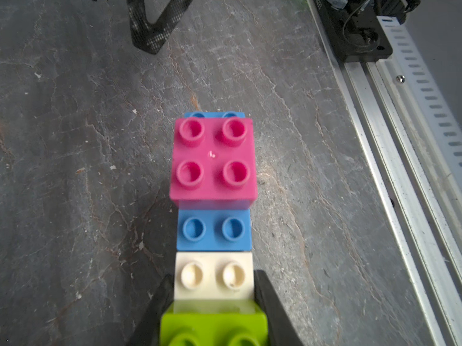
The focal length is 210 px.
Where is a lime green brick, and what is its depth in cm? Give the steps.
Pixel: (209, 330)
Edges: (160, 331), (267, 331)
Size in the image = 267 - 160 = 107 px
Real size ≈ 3.3 cm
Depth = focal length · real size / size in the image = 210 · 3.3 / 107 = 6.5 cm
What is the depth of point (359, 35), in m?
0.247
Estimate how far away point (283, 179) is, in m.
0.187
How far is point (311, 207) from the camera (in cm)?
18.2
